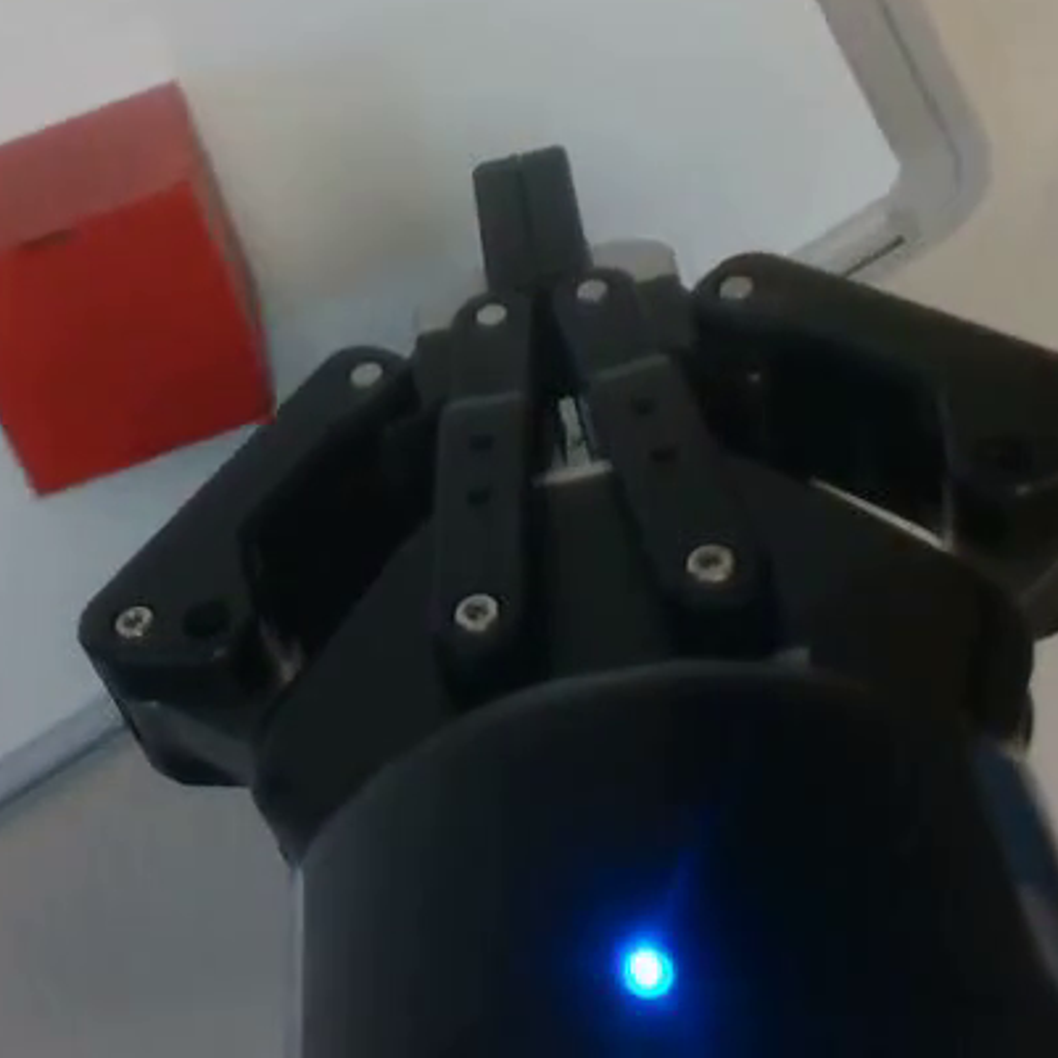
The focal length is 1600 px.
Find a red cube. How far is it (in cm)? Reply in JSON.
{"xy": [91, 286], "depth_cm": 27.5}
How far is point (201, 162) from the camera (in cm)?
30.1
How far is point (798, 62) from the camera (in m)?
0.32
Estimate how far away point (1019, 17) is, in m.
0.33
